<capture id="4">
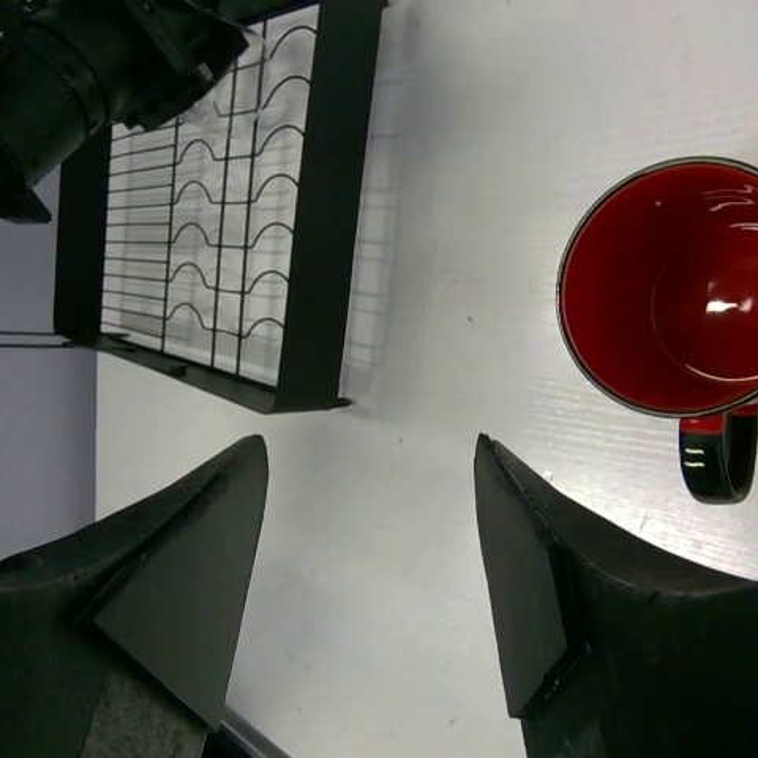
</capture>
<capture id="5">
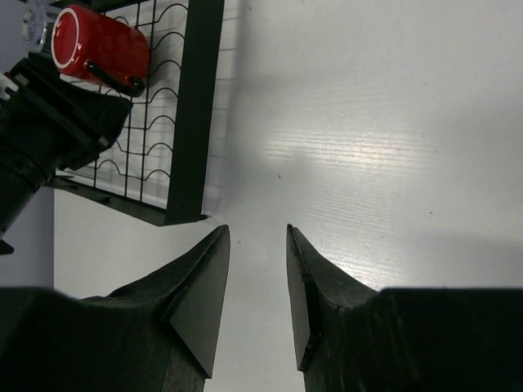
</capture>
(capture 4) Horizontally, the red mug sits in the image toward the right.
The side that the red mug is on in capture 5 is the left.
